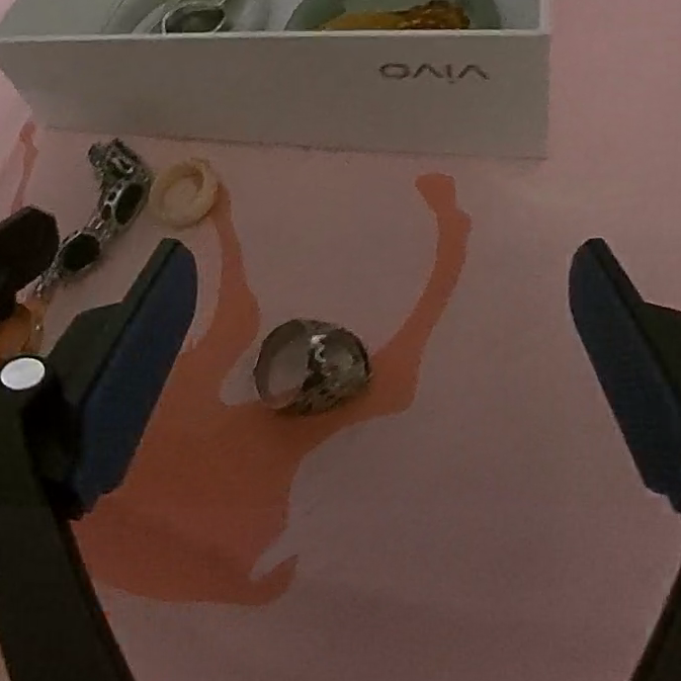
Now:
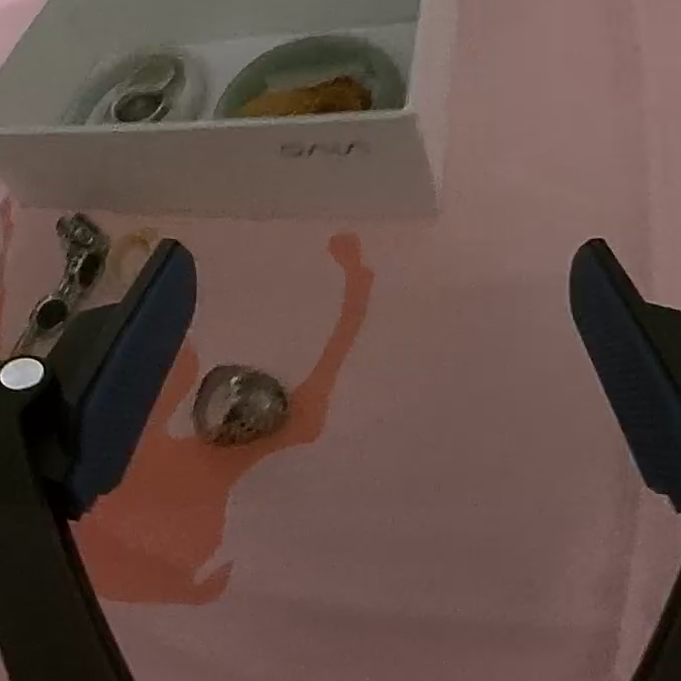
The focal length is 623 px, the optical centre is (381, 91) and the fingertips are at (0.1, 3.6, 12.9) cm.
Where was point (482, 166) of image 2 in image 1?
[586, 109]
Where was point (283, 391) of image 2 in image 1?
[366, 353]
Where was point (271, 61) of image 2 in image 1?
out of view
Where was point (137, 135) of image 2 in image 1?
[196, 44]
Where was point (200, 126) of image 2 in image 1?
[275, 37]
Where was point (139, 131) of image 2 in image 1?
[199, 39]
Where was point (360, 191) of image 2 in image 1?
[459, 124]
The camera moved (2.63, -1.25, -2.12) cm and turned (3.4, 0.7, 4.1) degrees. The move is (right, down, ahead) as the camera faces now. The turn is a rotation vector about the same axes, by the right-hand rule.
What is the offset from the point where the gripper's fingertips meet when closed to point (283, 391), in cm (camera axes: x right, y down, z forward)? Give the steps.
In image 1: (366, 353)
Lens distortion: too large to triangulate
Depth by eye ~ 15.7 cm
Right of the camera ~ -2.7 cm
Down from the camera ~ 8.3 cm
From the fingertips = (right, down, depth) - fingertips = (-2.7, 8.3, 15.7) - (0.1, 3.6, 12.9) = (-2.8, 4.7, 2.8) cm
Between the fingers? no
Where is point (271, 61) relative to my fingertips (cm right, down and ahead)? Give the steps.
In image 1: out of view, so can't triangulate
Depth by eye ~ 24.0 cm
Right of the camera = (x - centre x) * depth / focal length = (271 - 381) * 24.0 / 623 = -4.2 cm
Down from the camera = (y - centre y) * depth / focal length = (61 - 91) * 24.0 / 623 = -1.2 cm
From the fingertips = (right, down, depth) - fingertips = (-4.2, -1.2, 24.0) - (0.1, 3.6, 12.9) = (-4.3, -4.8, 11.1) cm
Between the fingers? no
